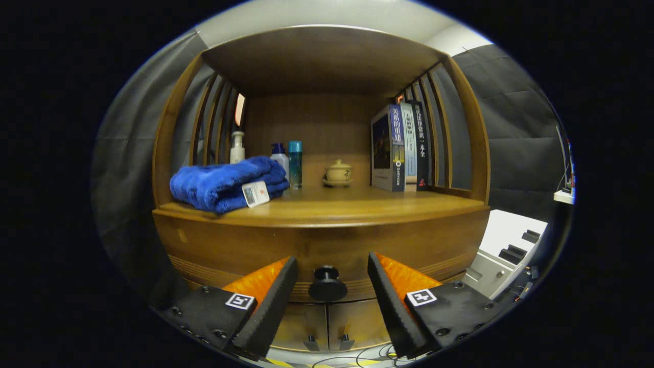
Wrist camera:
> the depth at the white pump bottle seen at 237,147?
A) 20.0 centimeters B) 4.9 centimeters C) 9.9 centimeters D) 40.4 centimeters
D)
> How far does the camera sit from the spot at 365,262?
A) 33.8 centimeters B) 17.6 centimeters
B)
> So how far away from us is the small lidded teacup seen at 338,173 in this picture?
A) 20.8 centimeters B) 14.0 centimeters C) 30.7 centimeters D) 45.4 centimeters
D)
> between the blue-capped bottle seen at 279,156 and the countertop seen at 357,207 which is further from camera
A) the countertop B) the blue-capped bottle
B)
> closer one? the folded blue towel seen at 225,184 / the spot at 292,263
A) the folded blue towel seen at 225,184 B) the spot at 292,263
B)
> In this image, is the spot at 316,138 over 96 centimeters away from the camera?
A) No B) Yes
A)
